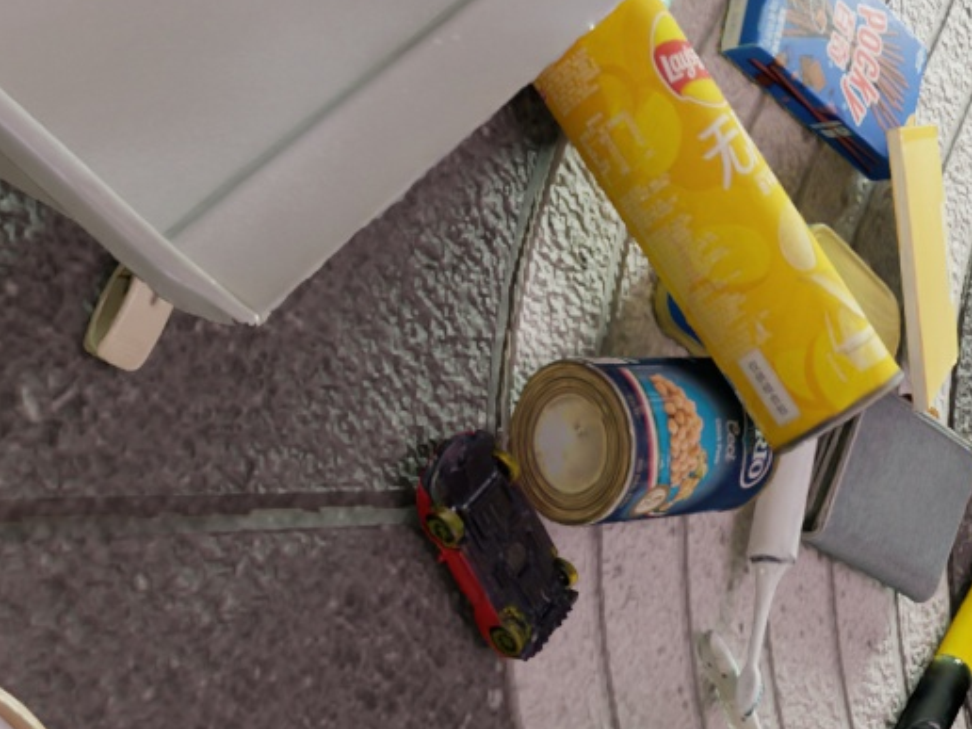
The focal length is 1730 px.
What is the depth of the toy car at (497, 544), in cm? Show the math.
Edge pixels: (425, 450), (544, 646)
True size ≈ 9.8 cm
Apparent size = √((544 − 425)² + (646 − 450)²) = 229 px
Distance = focal length × true size / apparent size = 1730 × 9.8 / 229 = 74.0 cm
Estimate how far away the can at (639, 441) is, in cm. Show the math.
Edge pixels: (504, 446), (765, 441)
True size ≈ 11.9 cm
Apparent size = √((765 − 504)² + (446 − 441)²) = 261 px
Distance = focal length × true size / apparent size = 1730 × 11.9 / 261 = 78.9 cm
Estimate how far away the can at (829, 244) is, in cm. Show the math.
Edge pixels: (650, 304), (898, 301)
True size ≈ 12.4 cm
Apparent size = √((898 − 650)² + (304 − 301)²) = 248 px
Distance = focal length × true size / apparent size = 1730 × 12.4 / 248 = 86.5 cm
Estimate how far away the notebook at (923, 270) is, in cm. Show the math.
Edge pixels: (914, 125), (938, 413)
True size ≈ 16.1 cm
Apparent size = √((938 − 914)² + (413 − 125)²) = 289 px
Distance = focal length × true size / apparent size = 1730 × 16.1 / 289 = 96.4 cm
